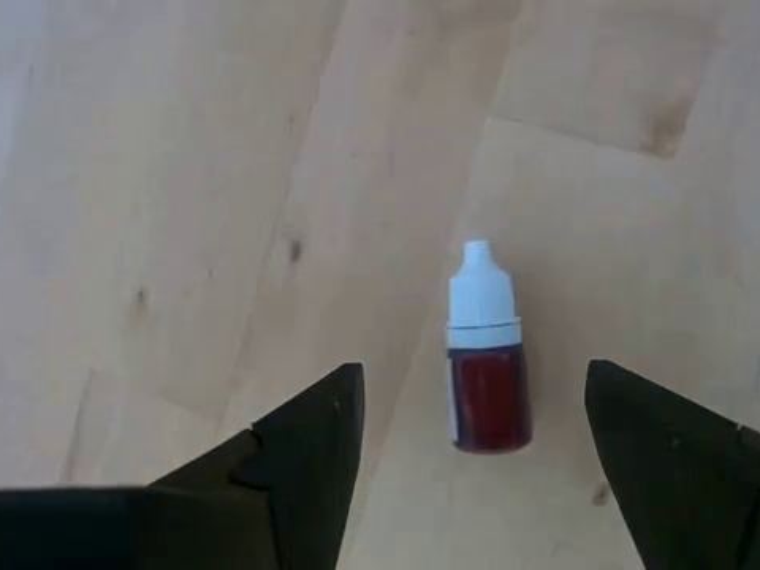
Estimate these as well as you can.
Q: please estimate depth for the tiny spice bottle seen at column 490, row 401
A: 4.4 inches
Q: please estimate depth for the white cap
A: 4.5 inches
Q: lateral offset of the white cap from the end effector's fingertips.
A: right: 0.1 inches
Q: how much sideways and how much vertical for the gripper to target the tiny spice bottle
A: right: 0.2 inches / down: 0.2 inches
